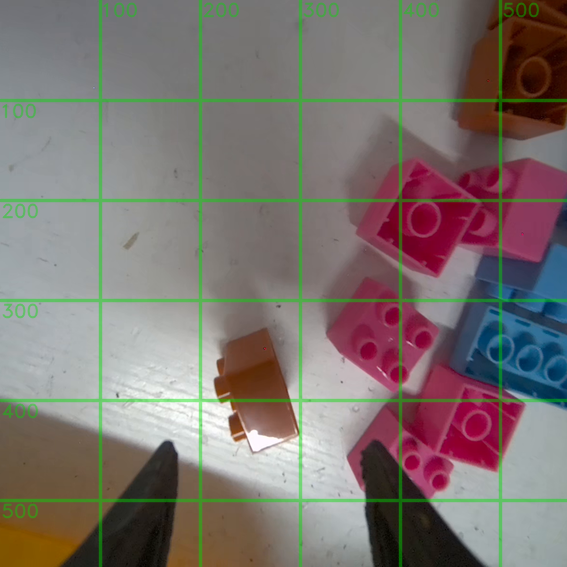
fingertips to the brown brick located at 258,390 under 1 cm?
no

